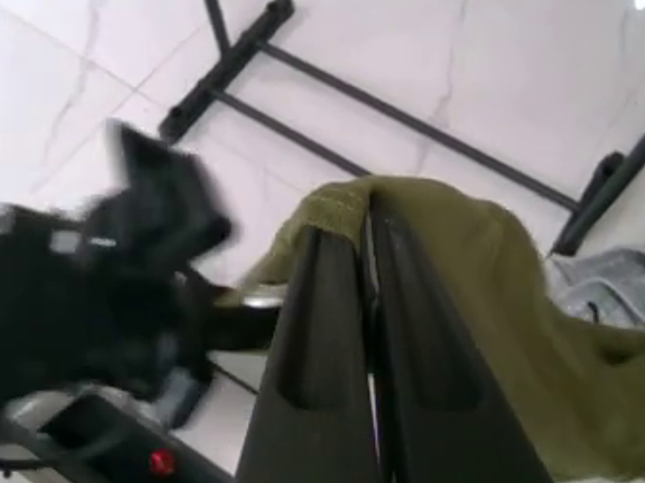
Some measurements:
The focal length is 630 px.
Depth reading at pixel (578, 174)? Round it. It's 112 centimeters away.
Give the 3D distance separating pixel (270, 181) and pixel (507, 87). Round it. It comes to 49 centimeters.
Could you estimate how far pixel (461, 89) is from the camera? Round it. Maybe 120 centimeters.
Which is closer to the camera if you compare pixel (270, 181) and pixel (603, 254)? Pixel (603, 254) is nearer the lens.
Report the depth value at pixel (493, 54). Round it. The depth is 123 centimeters.
